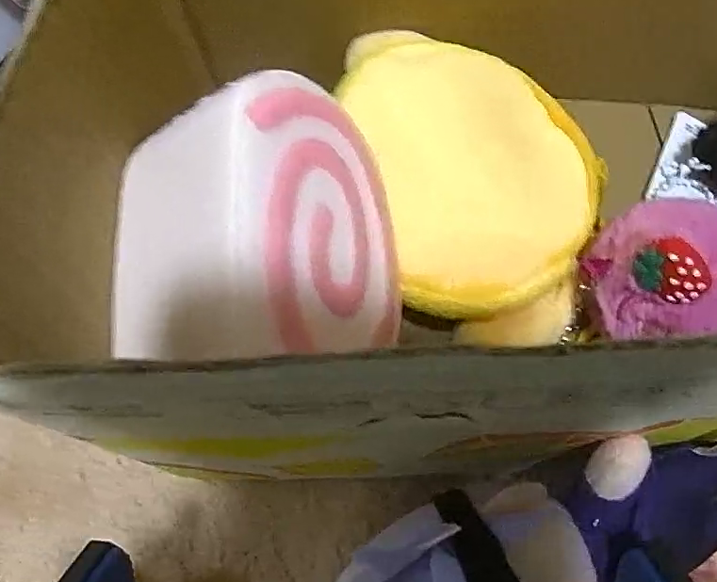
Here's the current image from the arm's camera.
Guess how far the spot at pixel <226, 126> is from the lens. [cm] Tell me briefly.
Maybe 11 centimeters.
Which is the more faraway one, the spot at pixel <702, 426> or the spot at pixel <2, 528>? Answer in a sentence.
That would be the spot at pixel <2, 528>.
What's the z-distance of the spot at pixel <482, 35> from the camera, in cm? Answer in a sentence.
That's 18 centimeters.
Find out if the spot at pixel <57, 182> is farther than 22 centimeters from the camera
No
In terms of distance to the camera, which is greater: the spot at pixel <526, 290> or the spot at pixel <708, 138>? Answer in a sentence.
The spot at pixel <708, 138> is more distant.
